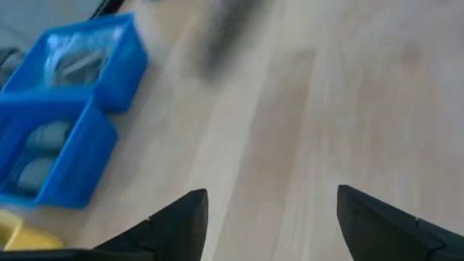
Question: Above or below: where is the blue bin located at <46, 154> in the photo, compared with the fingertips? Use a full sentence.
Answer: The blue bin located at <46, 154> appears above the fingertips in the photo.

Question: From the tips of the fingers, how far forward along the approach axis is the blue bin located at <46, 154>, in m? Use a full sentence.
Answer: For the fingertips to be even with the blue bin located at <46, 154>, the arm must advance 0.146 m.

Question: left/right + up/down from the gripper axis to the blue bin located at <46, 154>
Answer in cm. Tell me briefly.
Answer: Shift 21.2 cm left and 3.9 cm down.

